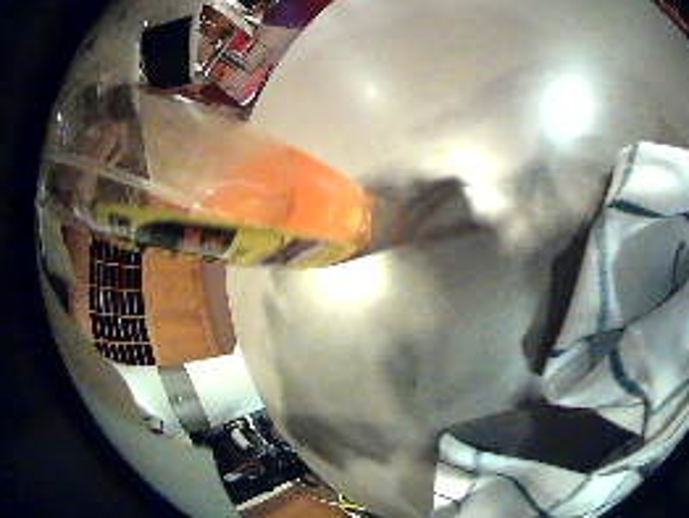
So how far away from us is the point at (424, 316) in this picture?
8.4 centimeters or so.
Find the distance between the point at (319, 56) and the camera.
Somewhere near 14.6 centimeters.
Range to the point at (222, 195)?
Its depth is about 4.1 centimeters.
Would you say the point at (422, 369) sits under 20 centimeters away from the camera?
Yep
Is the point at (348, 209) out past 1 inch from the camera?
Yep
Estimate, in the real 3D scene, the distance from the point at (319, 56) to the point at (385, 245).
My estimate is 21.7 centimeters.
